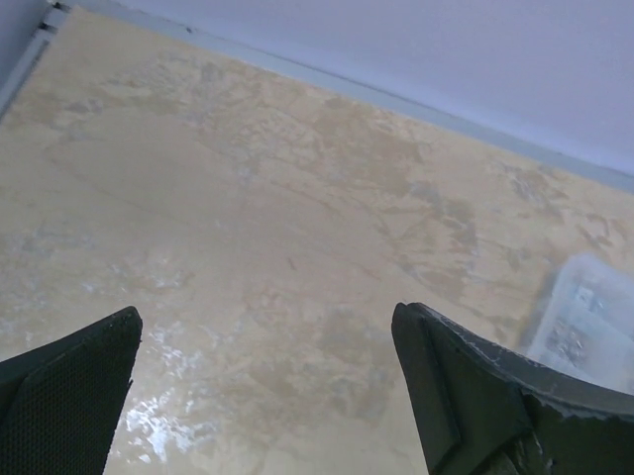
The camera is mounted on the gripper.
Query: How much distance separates the camera from pixel x=293, y=33 (inches)? A rough figure will do.
Result: 17 inches.
Query: Does pixel x=170, y=20 fall at a range of less than 40 inches from the camera? Yes or no?
Result: Yes.
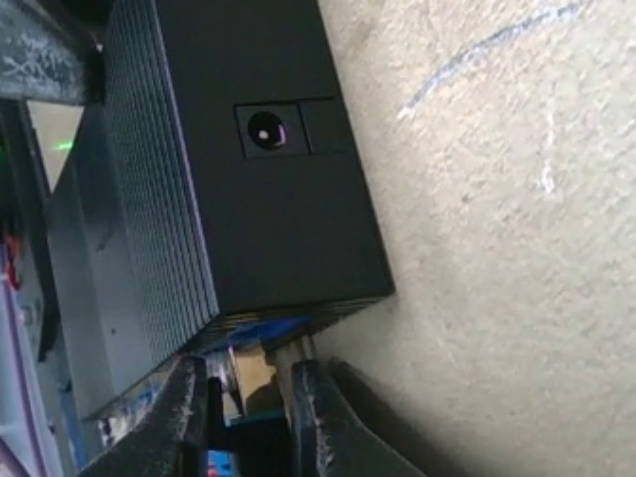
Query: How much distance separates the camera from pixel x=27, y=226 (inches)? A rough figure will do.
Result: 16 inches.
Query: Does pixel x=29, y=421 fall at a range of less than 40 inches from the camera? Yes or no?
Result: Yes.
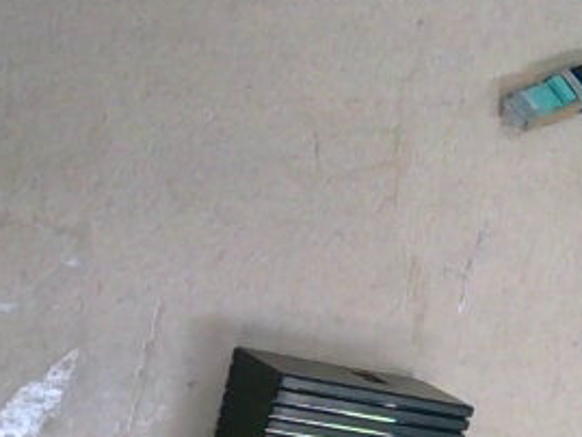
Query: How much distance separates the camera from pixel x=470, y=122 (inches)? A rough figure will do.
Result: 11 inches.
Query: Does pixel x=498, y=338 fall at a range of less than 20 inches from the camera? Yes or no?
Result: Yes.
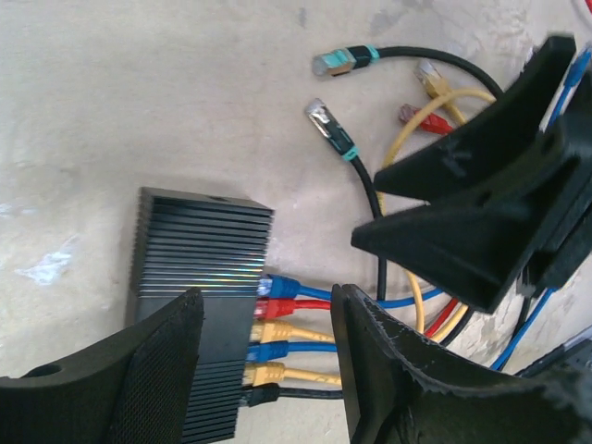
Query: How much distance separates the camera from pixel x=218, y=268 (inches)? A rough figure will do.
Result: 8 inches.
Query: Does pixel x=540, y=253 fall at a range of less than 6 inches from the camera? Yes or no?
Result: No.
